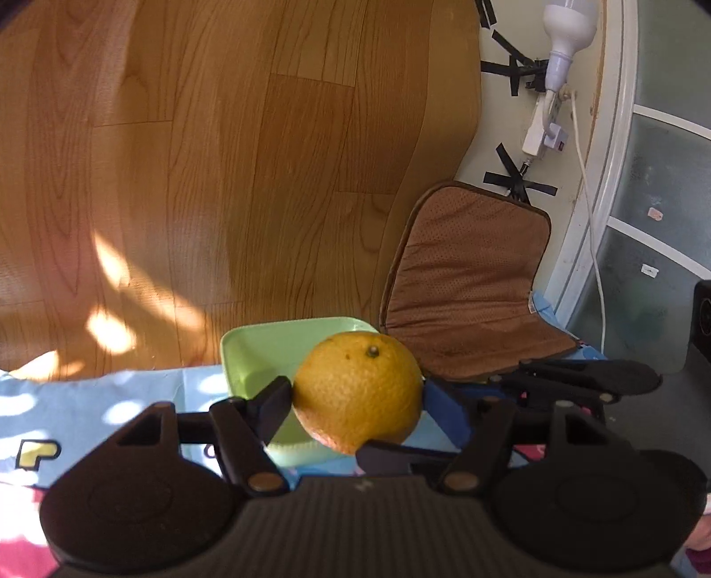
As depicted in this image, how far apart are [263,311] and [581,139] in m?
0.729

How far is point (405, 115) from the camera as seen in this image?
333 millimetres

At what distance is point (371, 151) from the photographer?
1.131 feet

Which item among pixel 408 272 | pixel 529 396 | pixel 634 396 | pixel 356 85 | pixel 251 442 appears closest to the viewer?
pixel 251 442

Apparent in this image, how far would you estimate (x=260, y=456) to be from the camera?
68mm

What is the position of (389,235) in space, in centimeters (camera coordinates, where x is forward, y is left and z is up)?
(44.5, -3.5, 9.6)

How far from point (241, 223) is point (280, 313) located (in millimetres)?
137

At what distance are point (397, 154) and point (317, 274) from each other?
0.598 ft

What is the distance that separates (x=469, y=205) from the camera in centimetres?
45.2

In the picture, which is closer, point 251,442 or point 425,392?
point 251,442

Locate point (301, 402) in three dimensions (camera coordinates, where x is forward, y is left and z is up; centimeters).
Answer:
(13.6, 2.7, -4.2)

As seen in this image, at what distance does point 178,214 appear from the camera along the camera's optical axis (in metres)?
0.294

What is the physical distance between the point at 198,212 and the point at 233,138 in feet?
0.277

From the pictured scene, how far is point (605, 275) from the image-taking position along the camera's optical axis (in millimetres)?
611

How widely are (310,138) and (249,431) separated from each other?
0.308 meters

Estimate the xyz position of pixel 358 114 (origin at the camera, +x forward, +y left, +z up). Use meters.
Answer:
(0.311, 0.006, 0.204)

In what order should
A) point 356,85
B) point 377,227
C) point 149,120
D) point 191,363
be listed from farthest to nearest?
point 377,227 → point 191,363 → point 356,85 → point 149,120

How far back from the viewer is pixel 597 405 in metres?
0.122

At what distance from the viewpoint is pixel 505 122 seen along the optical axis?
1.418 feet

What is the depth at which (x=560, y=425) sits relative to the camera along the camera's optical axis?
7.6cm

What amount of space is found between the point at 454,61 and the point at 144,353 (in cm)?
52.8

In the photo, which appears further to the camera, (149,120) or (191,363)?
(191,363)

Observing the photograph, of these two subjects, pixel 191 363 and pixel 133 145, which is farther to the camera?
pixel 191 363
